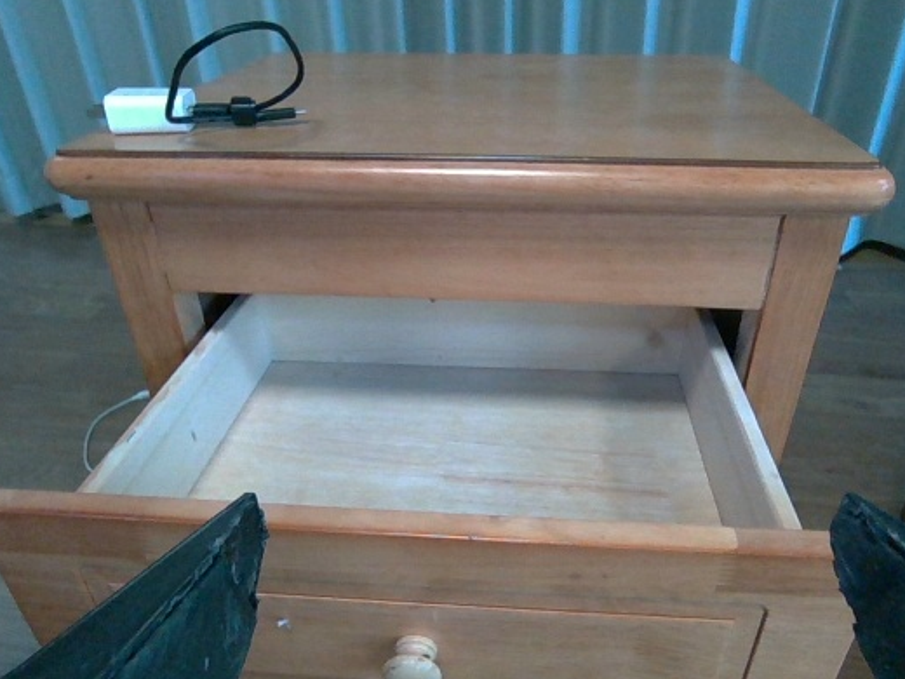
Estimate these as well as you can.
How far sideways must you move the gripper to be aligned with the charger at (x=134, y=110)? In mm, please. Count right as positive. -222
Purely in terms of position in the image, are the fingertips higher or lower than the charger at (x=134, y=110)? lower
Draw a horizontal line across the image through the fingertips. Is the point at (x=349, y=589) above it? no
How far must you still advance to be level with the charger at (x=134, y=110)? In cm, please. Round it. 37
